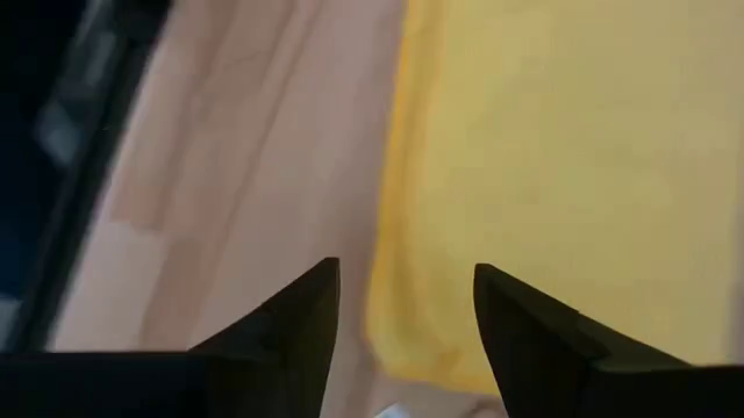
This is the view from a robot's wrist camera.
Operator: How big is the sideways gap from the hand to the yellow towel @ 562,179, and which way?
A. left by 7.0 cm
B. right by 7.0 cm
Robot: B
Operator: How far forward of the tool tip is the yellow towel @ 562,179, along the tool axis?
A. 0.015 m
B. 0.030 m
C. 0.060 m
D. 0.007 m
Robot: C
